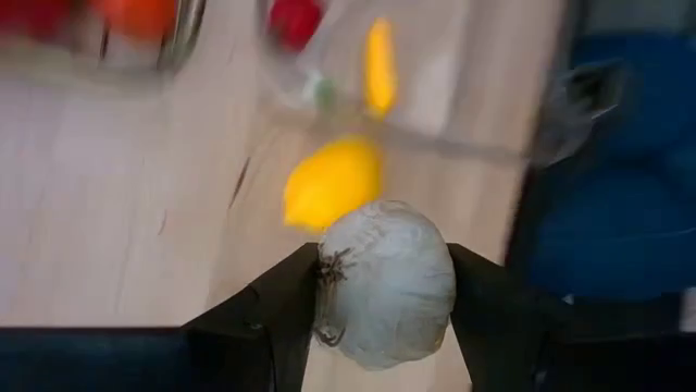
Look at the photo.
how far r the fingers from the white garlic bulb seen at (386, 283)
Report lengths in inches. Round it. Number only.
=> 1
